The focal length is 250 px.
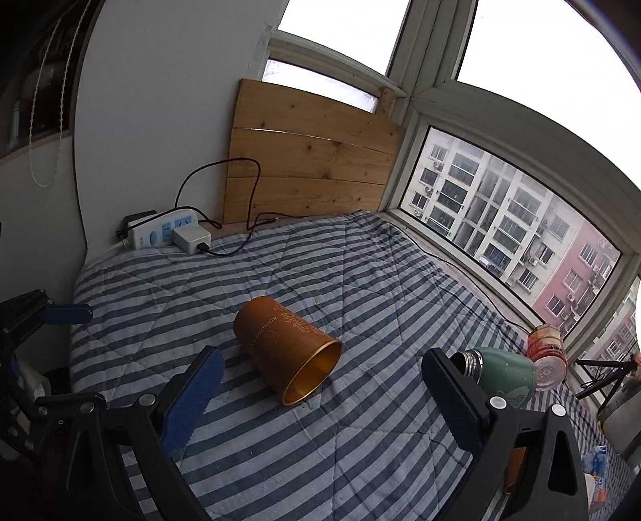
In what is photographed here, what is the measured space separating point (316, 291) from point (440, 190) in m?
0.527

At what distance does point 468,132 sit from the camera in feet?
1.546

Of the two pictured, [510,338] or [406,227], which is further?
[406,227]

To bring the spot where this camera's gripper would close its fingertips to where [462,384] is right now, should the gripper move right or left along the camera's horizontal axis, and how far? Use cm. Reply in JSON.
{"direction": "right", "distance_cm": 5.1}

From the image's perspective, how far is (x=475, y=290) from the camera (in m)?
0.484

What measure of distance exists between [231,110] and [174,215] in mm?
203

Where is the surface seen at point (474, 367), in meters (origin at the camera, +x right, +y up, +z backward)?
(0.167, -0.098, -0.220)

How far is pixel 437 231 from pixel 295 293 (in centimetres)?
53.3

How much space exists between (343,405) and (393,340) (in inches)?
4.79

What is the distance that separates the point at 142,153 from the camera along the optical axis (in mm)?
282

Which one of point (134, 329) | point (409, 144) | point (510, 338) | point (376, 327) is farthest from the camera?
point (409, 144)

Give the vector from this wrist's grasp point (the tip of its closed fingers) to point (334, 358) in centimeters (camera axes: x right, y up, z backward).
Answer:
(1.1, -4.0, -9.6)

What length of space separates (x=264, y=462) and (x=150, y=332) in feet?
0.570

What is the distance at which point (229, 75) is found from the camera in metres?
0.286

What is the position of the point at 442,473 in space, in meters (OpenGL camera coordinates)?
(0.120, -0.193, -0.165)

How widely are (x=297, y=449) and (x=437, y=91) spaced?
2.561ft

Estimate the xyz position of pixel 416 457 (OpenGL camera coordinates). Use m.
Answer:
(0.091, -0.173, -0.180)

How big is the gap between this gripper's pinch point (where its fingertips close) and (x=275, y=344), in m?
0.071

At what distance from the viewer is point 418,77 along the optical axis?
0.481 meters

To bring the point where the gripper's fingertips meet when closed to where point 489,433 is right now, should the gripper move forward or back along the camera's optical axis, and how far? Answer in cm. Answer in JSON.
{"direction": "back", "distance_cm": 7.9}

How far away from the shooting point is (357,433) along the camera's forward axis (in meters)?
0.195

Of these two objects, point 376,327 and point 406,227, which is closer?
point 376,327

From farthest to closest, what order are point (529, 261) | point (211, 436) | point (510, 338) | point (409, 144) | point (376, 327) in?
point (409, 144) > point (529, 261) > point (510, 338) > point (376, 327) > point (211, 436)

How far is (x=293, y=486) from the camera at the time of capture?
14.3 cm

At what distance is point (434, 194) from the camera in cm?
64.0

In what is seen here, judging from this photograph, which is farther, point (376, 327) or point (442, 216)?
point (442, 216)

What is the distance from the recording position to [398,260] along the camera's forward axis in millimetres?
472
